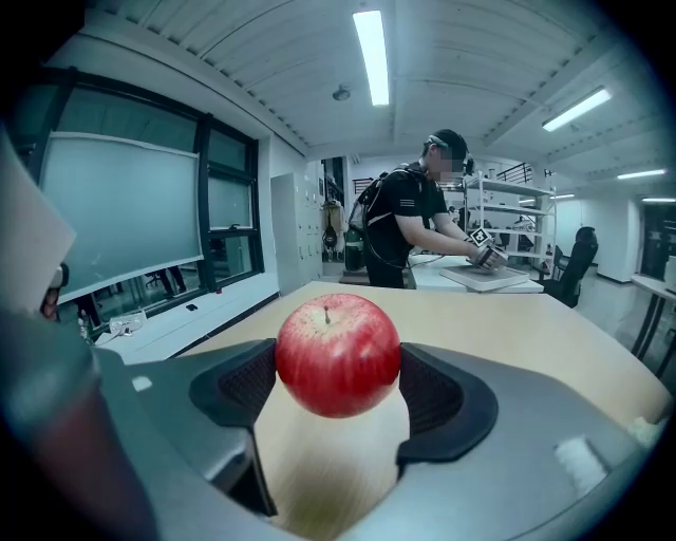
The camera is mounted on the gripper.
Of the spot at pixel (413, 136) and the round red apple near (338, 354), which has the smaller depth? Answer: round red apple near (338, 354)
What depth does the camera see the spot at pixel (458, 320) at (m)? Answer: 0.32
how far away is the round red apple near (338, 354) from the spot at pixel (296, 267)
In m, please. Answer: 2.25
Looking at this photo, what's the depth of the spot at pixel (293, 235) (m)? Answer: 2.14
